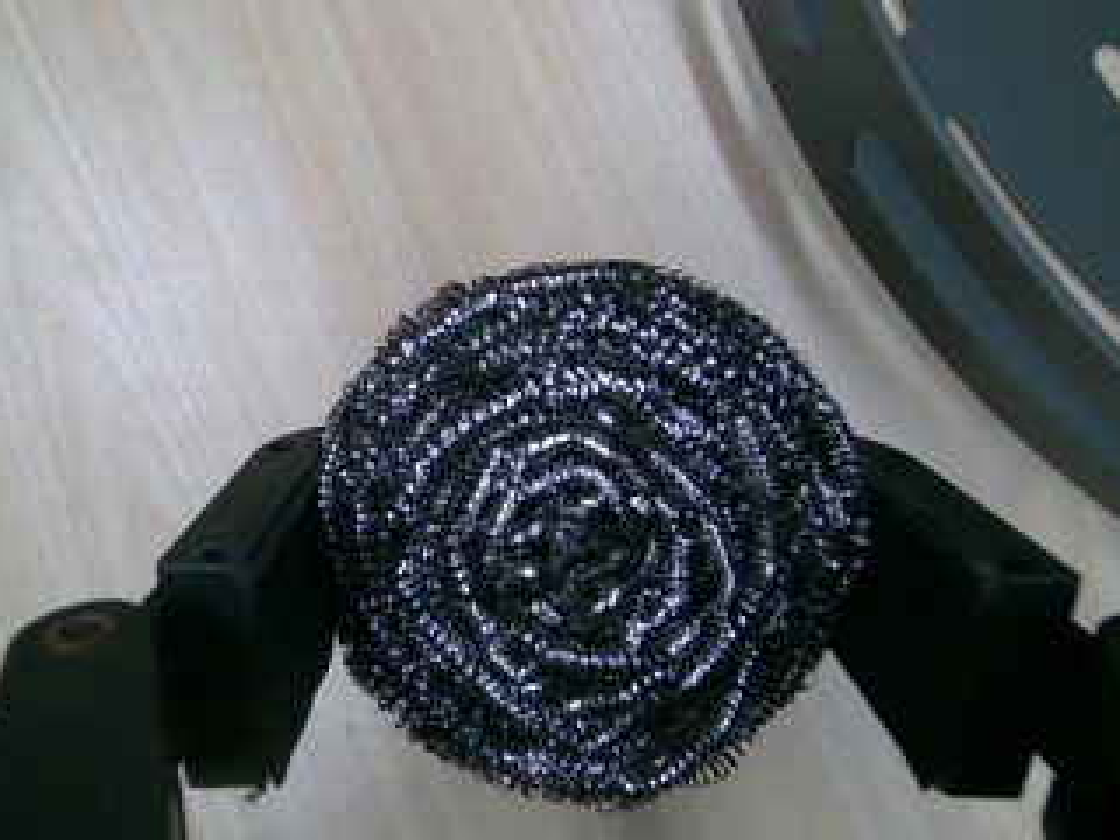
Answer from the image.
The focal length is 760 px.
Input: Teleop here, how wide is the round steel-wool scouring ball so I can set the jaws?
[1] 0.6 cm
[2] 1.3 cm
[3] 2.7 cm
[4] 5.6 cm
Output: 4
Input: Depth of the dark curved tray from the viewer?
[1] 8.3 cm
[2] 16.8 cm
Output: 2
